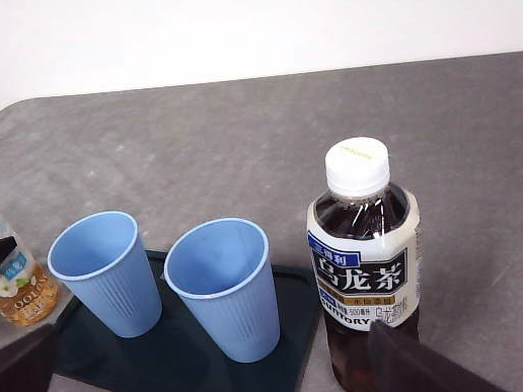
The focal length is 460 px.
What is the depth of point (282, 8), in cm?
66.0
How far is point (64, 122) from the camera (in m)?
0.84
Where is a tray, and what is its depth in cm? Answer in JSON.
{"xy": [174, 368], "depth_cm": 39.8}
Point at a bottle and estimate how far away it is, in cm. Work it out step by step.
Pixel: (363, 223)
Edges: (315, 273), (419, 267)
Size in the image = √((419 - 315)² + (273 - 267)²) = 104 px
True size ≈ 5.5 cm
Depth = focal length × true size / size in the image = 460 × 5.5 / 104 = 24.3 cm
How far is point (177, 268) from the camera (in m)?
0.35
